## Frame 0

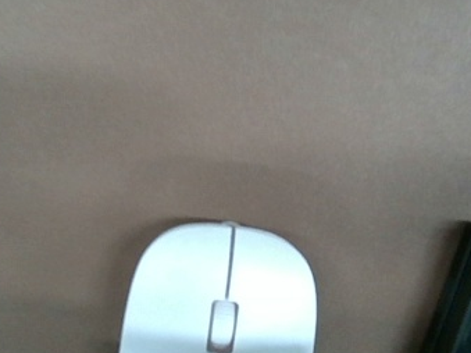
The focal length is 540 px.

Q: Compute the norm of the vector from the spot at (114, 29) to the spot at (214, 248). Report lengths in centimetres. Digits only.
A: 6.8
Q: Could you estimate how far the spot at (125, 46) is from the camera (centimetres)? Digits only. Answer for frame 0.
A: 15.5
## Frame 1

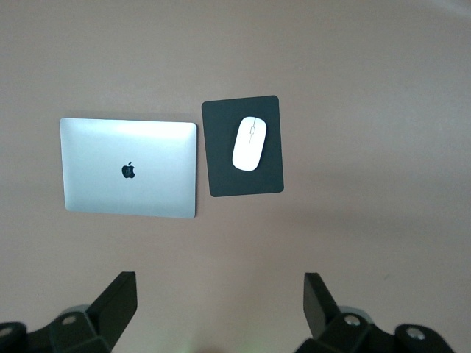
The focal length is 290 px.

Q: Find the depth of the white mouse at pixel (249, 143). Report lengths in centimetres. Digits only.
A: 59.4
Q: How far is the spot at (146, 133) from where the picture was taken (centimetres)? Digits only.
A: 61.6
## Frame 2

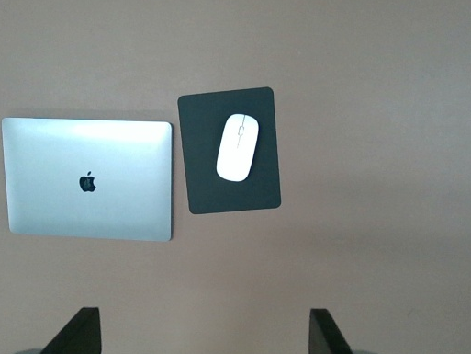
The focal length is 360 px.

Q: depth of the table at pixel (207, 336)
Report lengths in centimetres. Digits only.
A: 66.7
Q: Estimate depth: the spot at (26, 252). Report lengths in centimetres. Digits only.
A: 65.4
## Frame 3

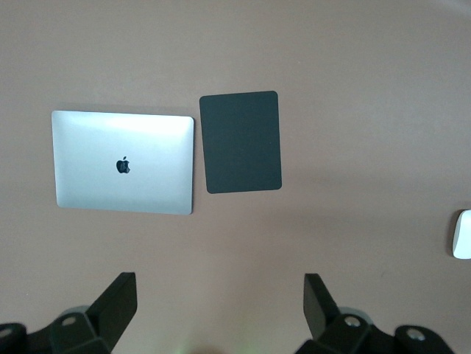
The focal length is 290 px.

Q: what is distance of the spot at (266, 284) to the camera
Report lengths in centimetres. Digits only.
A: 66.3
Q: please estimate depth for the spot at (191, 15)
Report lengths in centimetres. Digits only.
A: 57.1
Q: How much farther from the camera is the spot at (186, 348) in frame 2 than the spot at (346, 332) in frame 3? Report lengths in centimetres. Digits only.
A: 57.2
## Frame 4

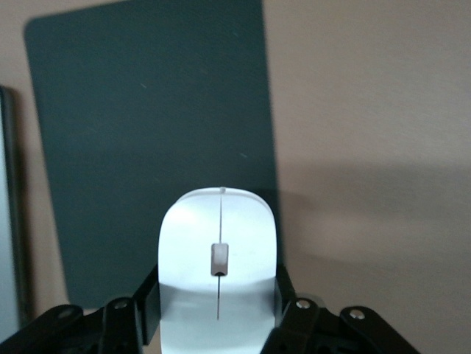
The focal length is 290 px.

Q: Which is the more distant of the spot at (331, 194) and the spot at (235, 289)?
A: spot at (331, 194)
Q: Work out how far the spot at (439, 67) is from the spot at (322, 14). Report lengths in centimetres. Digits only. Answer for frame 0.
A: 3.8
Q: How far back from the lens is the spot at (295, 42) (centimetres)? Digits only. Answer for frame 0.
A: 15.8
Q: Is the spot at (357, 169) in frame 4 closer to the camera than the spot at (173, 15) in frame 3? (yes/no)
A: yes
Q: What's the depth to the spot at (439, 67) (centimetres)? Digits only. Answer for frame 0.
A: 16.3
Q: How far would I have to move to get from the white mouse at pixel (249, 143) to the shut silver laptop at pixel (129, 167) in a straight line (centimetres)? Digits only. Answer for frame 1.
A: 27.3
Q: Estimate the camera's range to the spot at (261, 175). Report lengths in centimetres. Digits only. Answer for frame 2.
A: 62.8
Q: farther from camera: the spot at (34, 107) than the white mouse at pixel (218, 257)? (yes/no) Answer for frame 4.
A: yes
